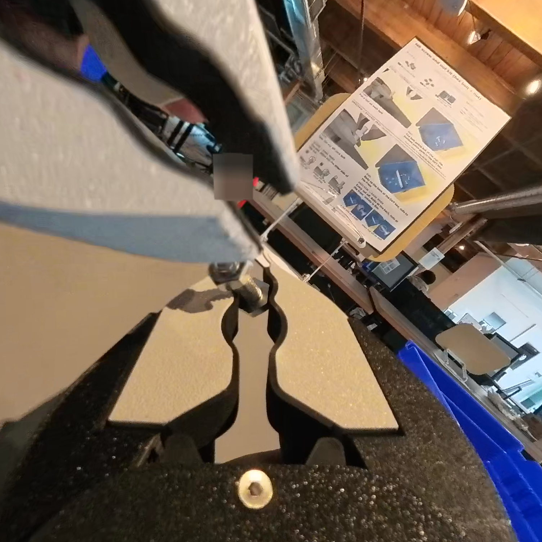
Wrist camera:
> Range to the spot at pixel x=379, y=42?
Around 16.2ft.
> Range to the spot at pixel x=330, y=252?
Around 11.3ft.
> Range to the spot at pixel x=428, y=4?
Around 12.4ft.
